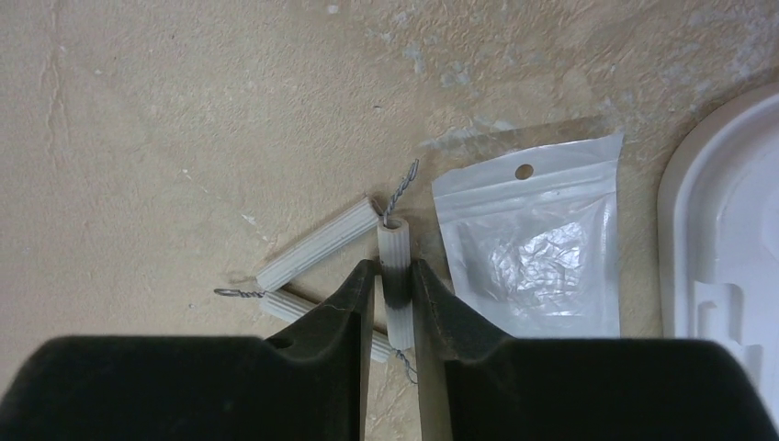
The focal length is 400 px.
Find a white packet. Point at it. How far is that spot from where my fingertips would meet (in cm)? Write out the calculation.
Where the fingertips would meet: pixel (392, 268), depth: about 15.0 cm
White packet: pixel (528, 230), depth: about 13.6 cm
Ahead = object depth - fingertip depth = 13.6 - 15.0 = -1.4 cm
Right of the fingertips: about 4.7 cm
Down from the fingertips: about -1.4 cm
Straight-line distance = sqrt(ahead^2 + right^2 + down^2) = sqrt((-1.4)^2 + 4.7^2 + (-1.4)^2) = 5.1 cm
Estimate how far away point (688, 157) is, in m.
0.12
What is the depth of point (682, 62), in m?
0.12
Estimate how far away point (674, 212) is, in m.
0.12
